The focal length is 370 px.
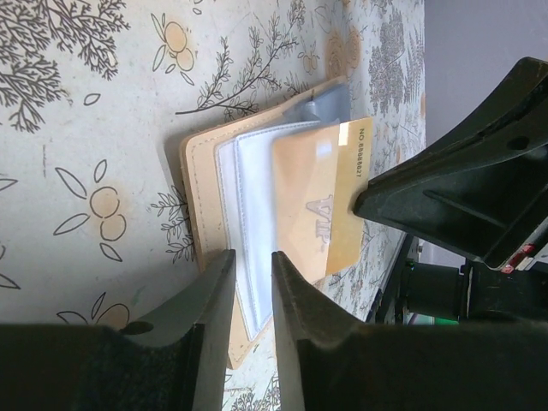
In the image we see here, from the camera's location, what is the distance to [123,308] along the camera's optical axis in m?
0.110

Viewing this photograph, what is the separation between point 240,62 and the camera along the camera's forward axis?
15.5 cm

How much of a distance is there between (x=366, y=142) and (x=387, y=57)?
238 mm

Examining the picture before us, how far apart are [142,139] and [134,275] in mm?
42

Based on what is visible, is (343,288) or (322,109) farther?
(343,288)

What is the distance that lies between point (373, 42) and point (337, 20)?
87 millimetres

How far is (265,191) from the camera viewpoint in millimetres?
164

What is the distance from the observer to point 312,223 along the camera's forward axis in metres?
0.185

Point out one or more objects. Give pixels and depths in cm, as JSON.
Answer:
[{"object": "tan card", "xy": [318, 197], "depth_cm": 18.0}, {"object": "table", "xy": [22, 171], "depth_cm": 8.3}]

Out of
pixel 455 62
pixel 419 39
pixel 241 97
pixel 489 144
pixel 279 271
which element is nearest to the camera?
pixel 279 271

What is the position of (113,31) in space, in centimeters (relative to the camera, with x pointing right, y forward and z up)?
(-4.5, 10.2, 4.9)

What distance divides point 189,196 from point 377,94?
0.880 ft

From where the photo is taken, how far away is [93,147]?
0.323 feet

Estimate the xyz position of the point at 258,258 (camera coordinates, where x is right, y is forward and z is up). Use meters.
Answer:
(-0.007, 0.165, -0.024)

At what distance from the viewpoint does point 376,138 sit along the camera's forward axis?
1.143 feet

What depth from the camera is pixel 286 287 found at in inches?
4.02

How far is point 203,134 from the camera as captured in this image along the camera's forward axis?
12.7 centimetres

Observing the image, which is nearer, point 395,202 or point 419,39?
point 395,202
